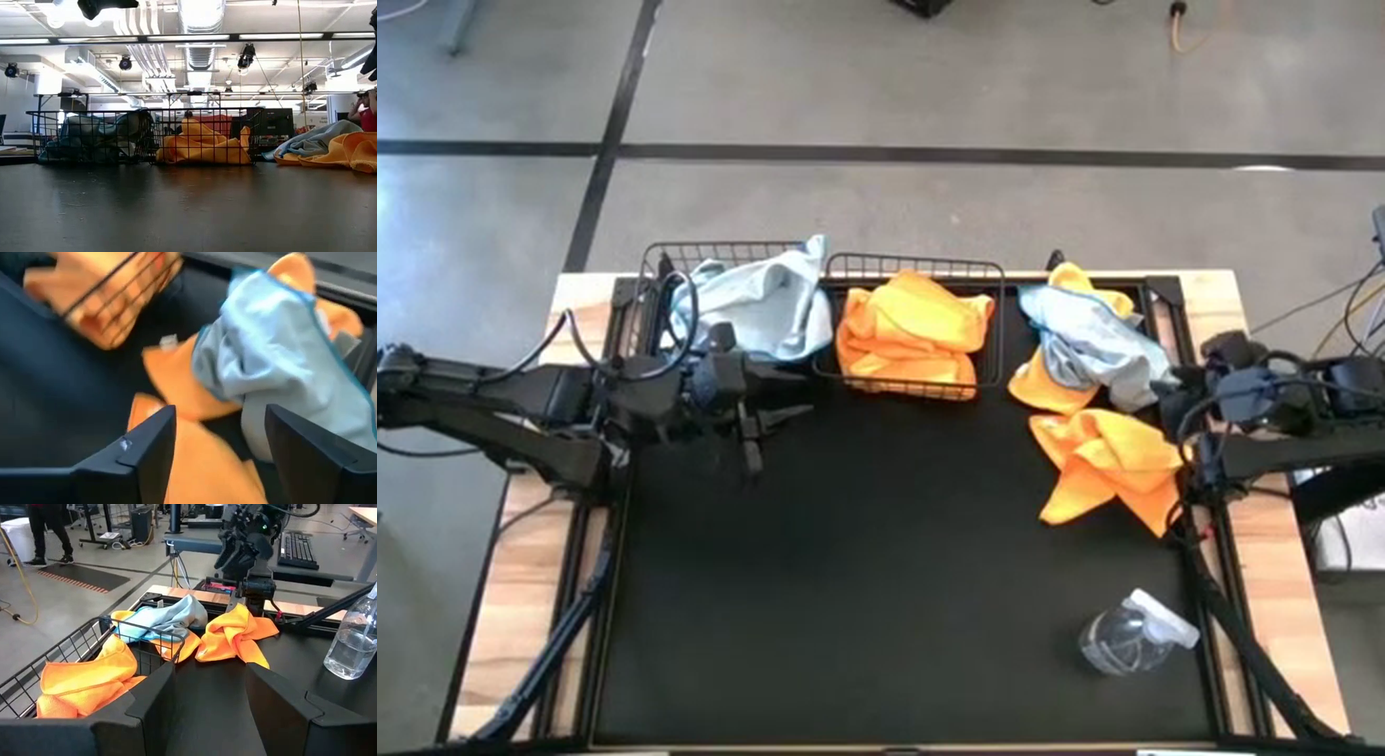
Does the blue-grey towel seen at (297,353) lie on the left-hand or right-hand side of the gripper?
Answer: right
Would the hand remain short of the blue-grey towel seen at (297,353) following a 25 cm forward move along its axis? (Y/N)
Answer: N
